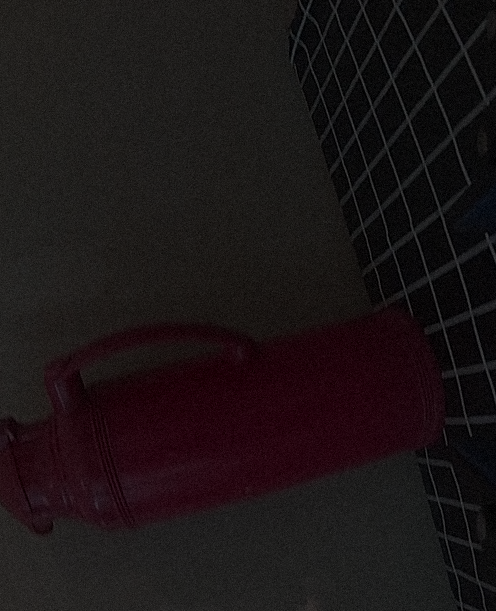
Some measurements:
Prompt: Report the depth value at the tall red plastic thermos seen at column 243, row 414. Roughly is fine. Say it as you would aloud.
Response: forty centimetres

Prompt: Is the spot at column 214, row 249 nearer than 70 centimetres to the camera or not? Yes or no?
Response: yes

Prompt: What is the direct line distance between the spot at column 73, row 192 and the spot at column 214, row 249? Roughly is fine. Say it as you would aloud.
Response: sixteen centimetres

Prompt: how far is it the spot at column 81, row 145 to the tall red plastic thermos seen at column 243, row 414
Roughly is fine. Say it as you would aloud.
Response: thirty-four centimetres

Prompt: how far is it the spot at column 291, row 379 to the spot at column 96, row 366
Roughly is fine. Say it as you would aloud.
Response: nineteen centimetres

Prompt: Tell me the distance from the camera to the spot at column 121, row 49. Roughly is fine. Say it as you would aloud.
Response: fifty-eight centimetres

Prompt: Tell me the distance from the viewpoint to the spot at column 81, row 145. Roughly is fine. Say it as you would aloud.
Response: fifty-five centimetres

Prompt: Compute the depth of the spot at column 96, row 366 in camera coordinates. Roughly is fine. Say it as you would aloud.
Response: forty-nine centimetres

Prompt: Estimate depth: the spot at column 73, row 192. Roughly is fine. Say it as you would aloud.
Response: fifty-four centimetres

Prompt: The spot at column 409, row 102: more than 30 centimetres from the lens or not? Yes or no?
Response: yes

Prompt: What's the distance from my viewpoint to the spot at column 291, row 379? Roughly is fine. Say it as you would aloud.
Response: forty-one centimetres

